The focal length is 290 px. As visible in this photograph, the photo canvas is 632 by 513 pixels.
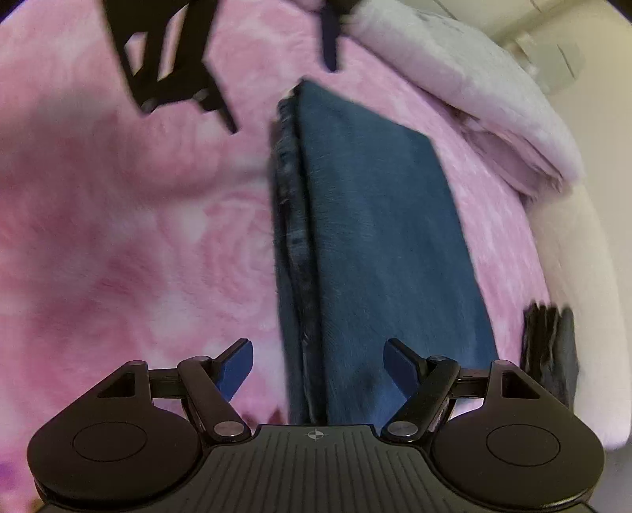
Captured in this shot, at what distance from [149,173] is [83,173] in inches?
2.01

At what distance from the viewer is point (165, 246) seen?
0.575 feet

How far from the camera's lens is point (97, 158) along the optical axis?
16.4cm

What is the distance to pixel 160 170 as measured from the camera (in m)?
0.19

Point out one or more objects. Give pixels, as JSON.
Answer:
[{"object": "jeans", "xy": [379, 237]}]

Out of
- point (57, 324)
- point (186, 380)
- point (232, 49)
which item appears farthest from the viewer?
point (232, 49)

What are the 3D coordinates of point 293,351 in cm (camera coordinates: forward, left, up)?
(19.3, 1.0, -5.0)

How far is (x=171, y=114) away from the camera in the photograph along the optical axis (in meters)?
0.21

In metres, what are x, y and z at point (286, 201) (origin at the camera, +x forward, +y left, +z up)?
(0.222, 0.016, 0.057)

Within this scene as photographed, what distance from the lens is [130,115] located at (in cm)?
18.9

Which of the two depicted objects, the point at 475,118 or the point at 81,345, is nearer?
the point at 81,345

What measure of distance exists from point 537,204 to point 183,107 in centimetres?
108.1

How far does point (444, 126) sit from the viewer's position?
0.57m

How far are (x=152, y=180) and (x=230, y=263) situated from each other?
0.277 ft

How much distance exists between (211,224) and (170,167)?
0.06 meters

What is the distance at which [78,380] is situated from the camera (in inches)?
4.79

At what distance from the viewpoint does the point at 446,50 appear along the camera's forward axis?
19.28 inches

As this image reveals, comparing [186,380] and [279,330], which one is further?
[279,330]
